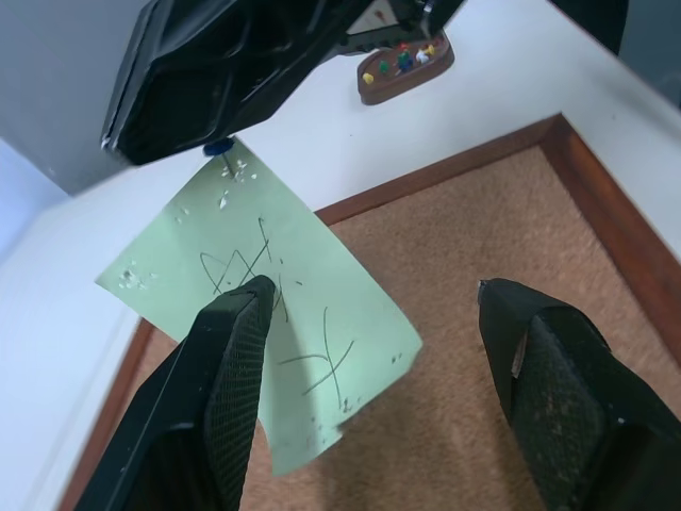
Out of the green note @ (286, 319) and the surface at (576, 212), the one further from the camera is the surface at (576, 212).
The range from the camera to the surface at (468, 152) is 24cm.
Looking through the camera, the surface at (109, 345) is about 32cm away.
